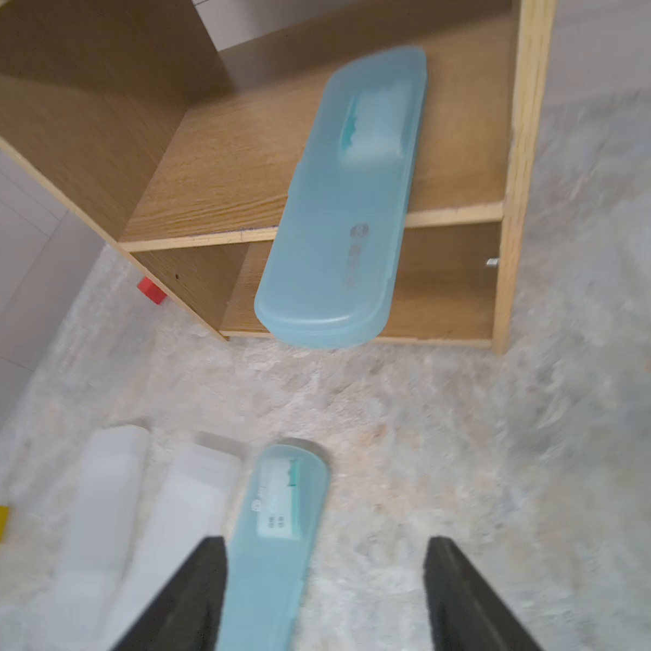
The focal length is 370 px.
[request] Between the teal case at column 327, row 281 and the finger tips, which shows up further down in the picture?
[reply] the finger tips
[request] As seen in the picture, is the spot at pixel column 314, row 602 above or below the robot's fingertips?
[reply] below
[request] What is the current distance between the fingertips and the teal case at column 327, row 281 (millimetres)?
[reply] 128
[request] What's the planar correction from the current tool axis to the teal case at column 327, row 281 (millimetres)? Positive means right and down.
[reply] (-1, -27)
